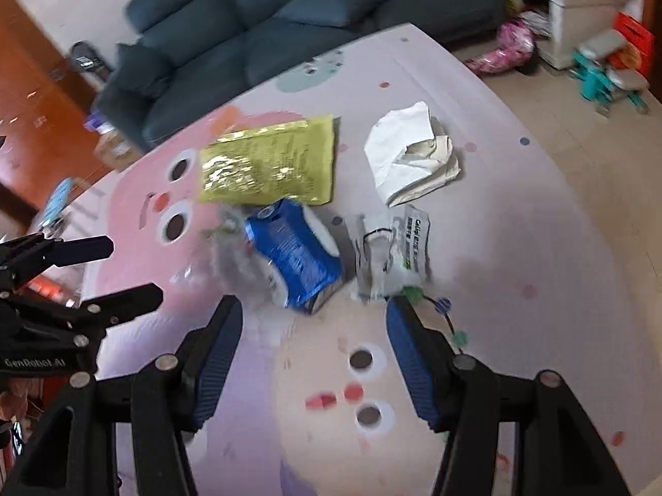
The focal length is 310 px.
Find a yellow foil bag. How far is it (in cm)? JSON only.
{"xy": [255, 166], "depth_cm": 32.5}
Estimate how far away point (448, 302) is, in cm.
21.2
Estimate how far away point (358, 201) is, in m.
0.29
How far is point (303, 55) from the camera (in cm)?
111.9
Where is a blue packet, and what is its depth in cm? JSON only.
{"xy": [297, 251], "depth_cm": 23.8}
